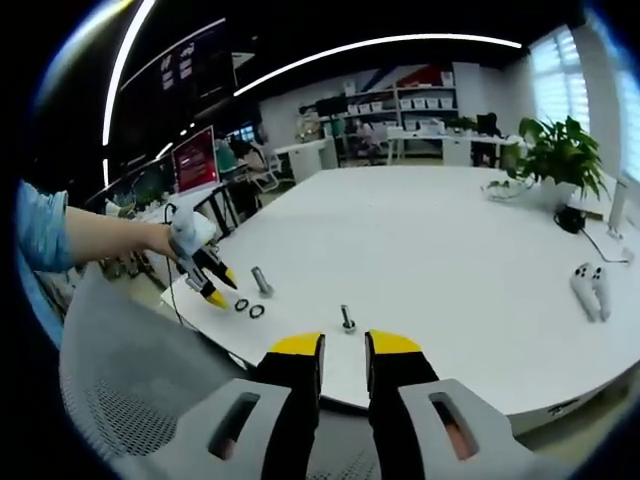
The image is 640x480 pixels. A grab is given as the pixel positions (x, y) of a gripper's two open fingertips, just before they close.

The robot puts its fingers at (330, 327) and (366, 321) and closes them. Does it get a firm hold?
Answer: Yes

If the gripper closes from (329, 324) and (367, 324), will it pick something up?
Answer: Yes

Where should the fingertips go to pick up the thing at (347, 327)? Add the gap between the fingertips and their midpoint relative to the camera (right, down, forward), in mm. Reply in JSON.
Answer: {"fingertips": [[337, 322], [359, 322]], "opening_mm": 35, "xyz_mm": [20, 130, 320]}

